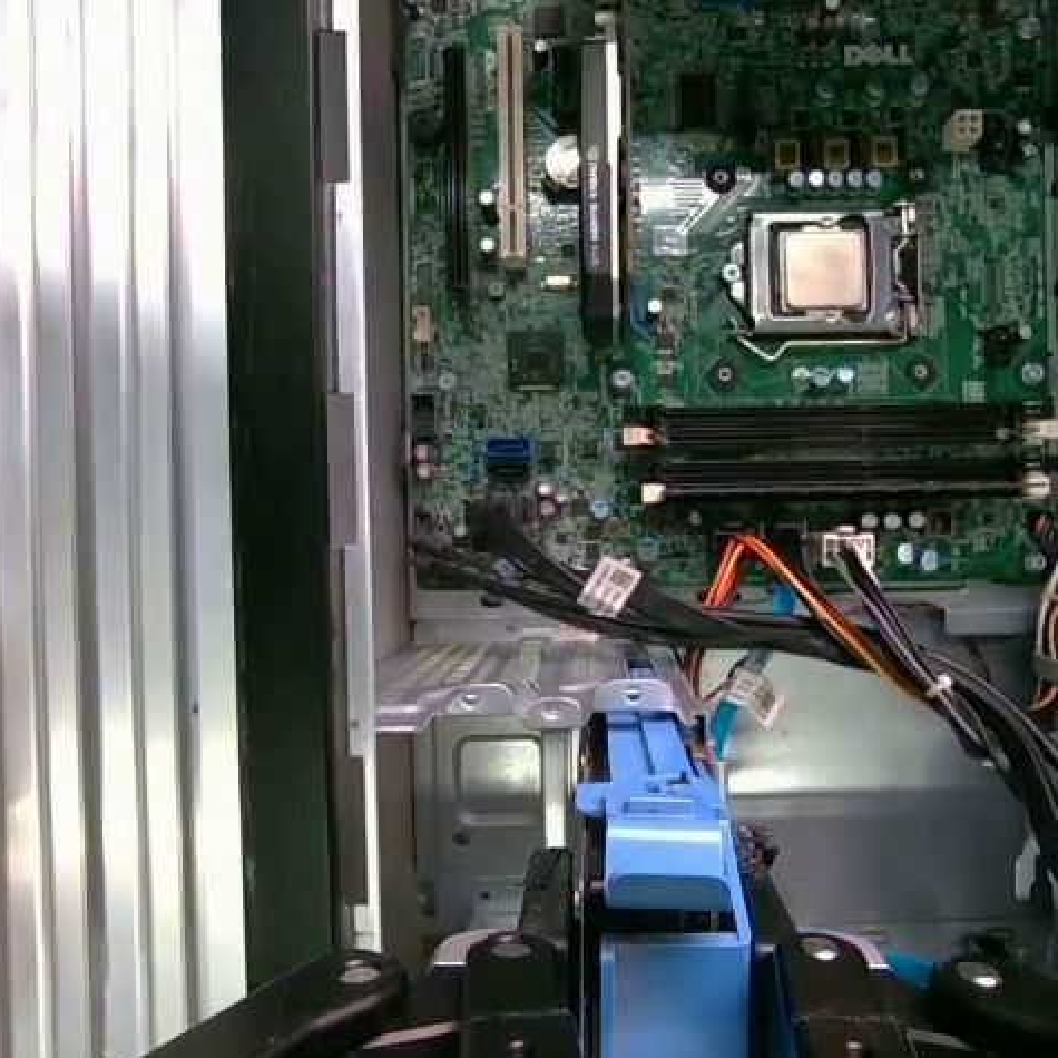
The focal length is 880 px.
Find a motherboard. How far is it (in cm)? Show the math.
Pixel: (725, 266)
Edge pixels: (408, 292), (1045, 292)
Span in pixels = 1045 - 408 = 637 px
True span ~ 24.5 cm
Depth = focal length * true span / span in pixels = 880 * 24.5 / 637 = 33.8 cm
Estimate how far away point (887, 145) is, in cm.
33.0
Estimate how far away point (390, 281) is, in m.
0.321
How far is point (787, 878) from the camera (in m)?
0.358
